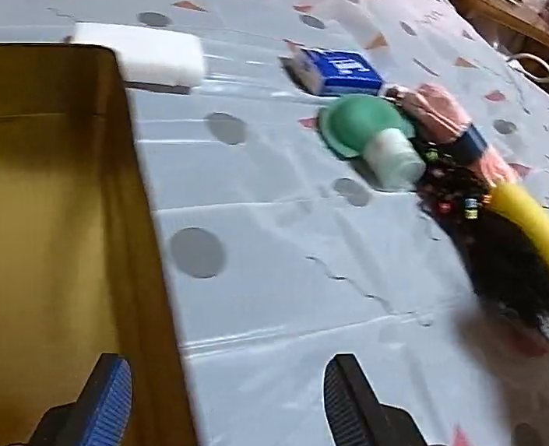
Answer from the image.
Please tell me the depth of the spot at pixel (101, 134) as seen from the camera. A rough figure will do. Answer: 274mm
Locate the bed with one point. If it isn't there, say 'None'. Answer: None
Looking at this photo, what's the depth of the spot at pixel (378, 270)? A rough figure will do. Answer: 293mm
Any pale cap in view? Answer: yes
